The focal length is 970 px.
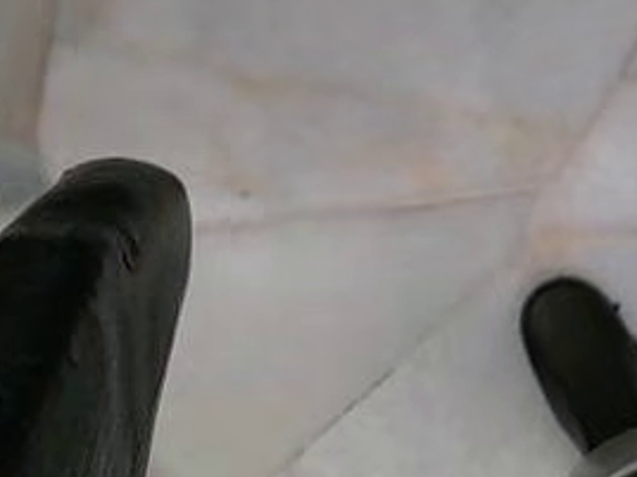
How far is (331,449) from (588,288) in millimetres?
213

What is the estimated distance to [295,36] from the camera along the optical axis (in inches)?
26.52

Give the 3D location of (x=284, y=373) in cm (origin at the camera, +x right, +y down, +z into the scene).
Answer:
(-2.3, 9.4, 69.9)

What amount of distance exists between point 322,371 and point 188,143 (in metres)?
0.188

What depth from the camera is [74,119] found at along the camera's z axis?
0.718m

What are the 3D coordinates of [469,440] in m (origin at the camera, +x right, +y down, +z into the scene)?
(0.105, 0.138, 0.675)

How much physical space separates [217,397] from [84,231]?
64.4 centimetres

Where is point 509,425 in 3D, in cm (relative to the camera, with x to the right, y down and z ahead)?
(13.2, 12.7, 66.8)

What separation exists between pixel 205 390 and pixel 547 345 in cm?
24.6

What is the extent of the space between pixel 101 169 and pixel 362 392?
604 millimetres

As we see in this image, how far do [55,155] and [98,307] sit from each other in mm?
676

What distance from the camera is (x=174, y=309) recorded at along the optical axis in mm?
106

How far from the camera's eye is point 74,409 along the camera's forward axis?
0.231 ft

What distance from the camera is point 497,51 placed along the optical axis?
64.4 centimetres

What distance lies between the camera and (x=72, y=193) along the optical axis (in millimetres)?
89

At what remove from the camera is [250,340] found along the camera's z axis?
0.702m

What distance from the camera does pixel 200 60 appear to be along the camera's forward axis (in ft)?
2.266

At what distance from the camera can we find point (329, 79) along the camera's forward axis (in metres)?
0.671
